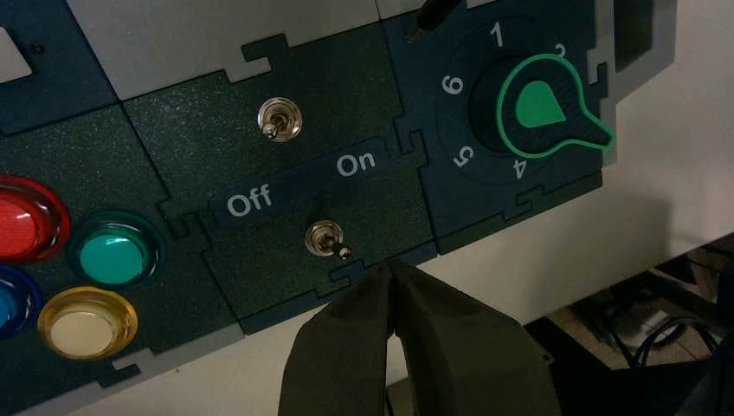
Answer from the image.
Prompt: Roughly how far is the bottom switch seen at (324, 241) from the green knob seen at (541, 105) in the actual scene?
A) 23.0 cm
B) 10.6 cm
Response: B) 10.6 cm

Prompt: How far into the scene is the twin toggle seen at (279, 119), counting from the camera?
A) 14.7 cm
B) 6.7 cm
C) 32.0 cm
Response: A) 14.7 cm

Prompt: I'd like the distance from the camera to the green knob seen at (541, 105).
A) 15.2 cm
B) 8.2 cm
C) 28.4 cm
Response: A) 15.2 cm

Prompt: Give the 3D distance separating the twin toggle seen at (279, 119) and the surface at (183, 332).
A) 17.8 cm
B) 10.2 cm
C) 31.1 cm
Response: B) 10.2 cm

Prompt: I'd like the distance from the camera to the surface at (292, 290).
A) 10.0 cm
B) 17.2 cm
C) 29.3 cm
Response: B) 17.2 cm

